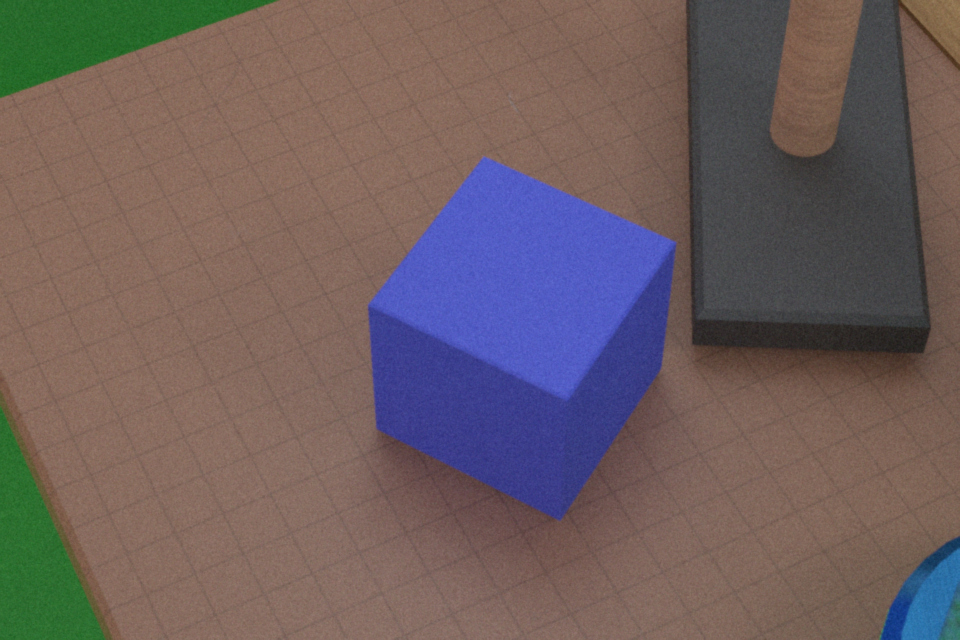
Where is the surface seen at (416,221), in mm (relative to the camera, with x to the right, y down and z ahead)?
(-17, -26, 572)

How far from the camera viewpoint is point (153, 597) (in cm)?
50.4

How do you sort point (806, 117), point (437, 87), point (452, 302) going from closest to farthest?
point (452, 302) → point (806, 117) → point (437, 87)

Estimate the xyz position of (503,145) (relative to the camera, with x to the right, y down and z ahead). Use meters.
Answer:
(0.006, -0.048, 0.588)

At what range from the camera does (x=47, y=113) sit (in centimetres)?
59.5

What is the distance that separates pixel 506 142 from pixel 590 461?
0.365ft

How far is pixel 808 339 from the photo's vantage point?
0.538m

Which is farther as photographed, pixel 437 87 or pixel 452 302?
pixel 437 87

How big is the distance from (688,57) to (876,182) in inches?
2.76

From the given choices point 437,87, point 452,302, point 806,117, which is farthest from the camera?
point 437,87

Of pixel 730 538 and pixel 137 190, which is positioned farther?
pixel 137 190

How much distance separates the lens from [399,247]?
0.567 m

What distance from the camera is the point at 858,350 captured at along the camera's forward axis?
0.541 m

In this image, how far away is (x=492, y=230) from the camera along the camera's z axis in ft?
1.649

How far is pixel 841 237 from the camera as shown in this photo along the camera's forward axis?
54.7 centimetres

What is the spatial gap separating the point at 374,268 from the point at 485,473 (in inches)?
2.88

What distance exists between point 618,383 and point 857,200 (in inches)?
3.59

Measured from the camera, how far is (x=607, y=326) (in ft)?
1.594

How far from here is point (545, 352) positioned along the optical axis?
482 millimetres

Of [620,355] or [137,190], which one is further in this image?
[137,190]

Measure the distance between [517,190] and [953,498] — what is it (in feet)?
0.426

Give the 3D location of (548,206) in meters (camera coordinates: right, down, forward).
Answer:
(0.016, -0.027, 0.507)

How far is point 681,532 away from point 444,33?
0.176 meters
